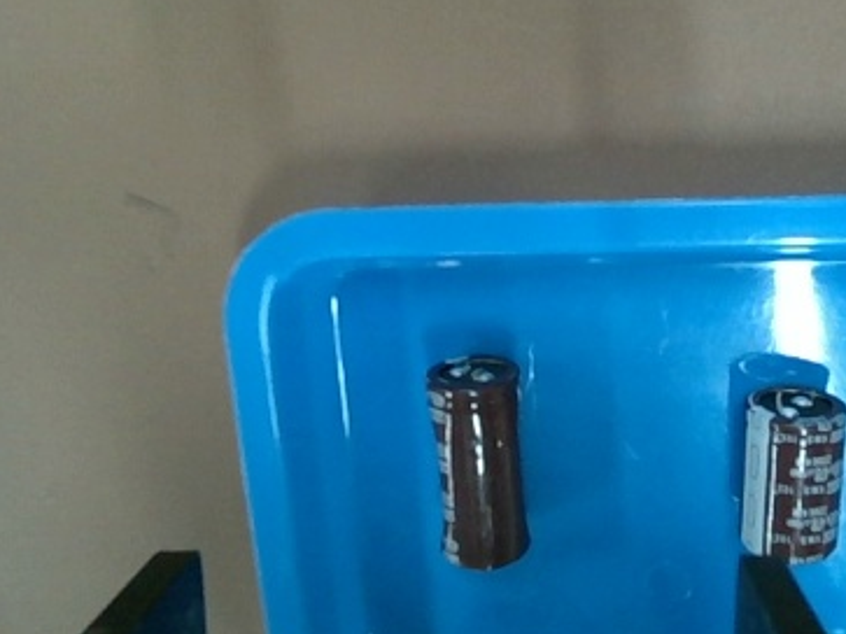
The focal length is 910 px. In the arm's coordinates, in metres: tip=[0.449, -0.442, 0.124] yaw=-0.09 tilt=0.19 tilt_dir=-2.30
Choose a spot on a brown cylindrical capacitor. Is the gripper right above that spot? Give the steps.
Brown cylindrical capacitor: pixel (469, 390)
Going straight down, the gripper lands at: (541, 358)
Offset right in the picture: about -0.018 m
Offset up in the picture: about -0.001 m
Picture right, in the arm's axes = (cos(yaw), sin(yaw)) = (cos(-0.09), sin(-0.09)) = (0.996, -0.090)
Picture up, in the arm's axes = (-sin(yaw), cos(yaw)) = (0.090, 0.996)
Move = offset right * picture right + offset up * picture up = -0.018 * (0.996, -0.090) + (-0.001) * (0.090, 0.996) = (-0.018, 0.001) m
Target = tip + move = (0.449, -0.442) + (-0.018, 0.001) = (0.431, -0.441) m
Length of the move = sqrt((-0.018)^2 + 0.001^2) = 0.018 m
Lined up (within 0.02 m)? 0.018 < 0.02, so yes
